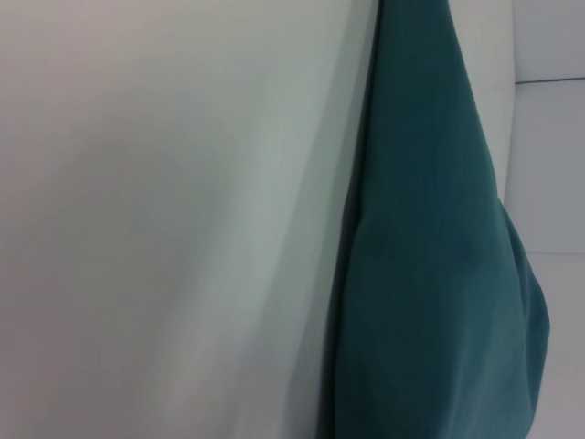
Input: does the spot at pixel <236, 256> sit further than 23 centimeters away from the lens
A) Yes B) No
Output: B) No
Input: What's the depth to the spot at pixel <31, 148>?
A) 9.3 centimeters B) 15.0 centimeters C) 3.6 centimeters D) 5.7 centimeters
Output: A) 9.3 centimeters
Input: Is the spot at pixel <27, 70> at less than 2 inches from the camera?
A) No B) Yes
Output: A) No
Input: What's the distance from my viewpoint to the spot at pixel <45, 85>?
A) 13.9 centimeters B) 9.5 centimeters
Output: B) 9.5 centimeters
